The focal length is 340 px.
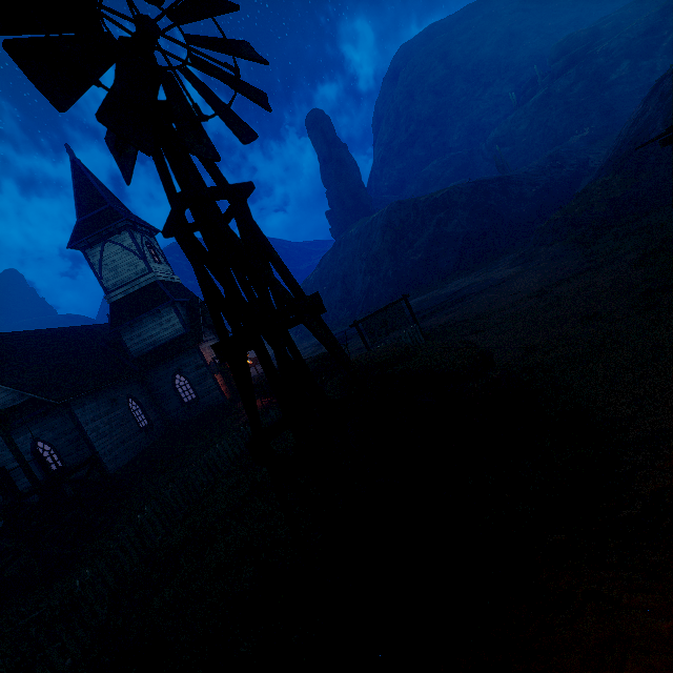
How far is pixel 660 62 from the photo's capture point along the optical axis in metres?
43.8

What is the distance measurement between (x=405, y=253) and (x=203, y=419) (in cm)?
3183

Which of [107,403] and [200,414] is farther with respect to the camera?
[200,414]

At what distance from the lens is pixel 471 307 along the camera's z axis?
1806 centimetres

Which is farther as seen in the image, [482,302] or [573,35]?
[573,35]

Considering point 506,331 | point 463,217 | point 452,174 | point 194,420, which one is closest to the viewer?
point 506,331

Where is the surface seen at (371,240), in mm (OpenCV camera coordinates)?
(5656, -15450, 54031)

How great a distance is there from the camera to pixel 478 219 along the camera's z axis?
3831cm

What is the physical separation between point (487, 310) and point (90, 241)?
75.1 ft

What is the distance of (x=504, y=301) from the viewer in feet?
52.3

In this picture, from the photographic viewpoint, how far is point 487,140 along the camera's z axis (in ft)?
229

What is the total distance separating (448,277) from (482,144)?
52.8 metres

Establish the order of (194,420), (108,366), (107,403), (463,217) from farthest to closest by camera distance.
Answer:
(463,217) > (194,420) > (108,366) > (107,403)

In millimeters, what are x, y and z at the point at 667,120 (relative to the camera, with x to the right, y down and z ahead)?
(21192, -13847, 21562)

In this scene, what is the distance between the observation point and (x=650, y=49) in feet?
148

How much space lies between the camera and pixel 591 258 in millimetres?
15812

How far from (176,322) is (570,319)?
1999 cm

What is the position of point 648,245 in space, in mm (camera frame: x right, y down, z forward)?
(12414, -3622, 13398)

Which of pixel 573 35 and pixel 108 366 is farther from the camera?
pixel 573 35

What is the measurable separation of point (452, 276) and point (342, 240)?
1240 inches

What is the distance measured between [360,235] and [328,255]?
12482 mm

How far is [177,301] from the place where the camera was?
836 inches

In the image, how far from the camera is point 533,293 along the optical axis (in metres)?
14.7
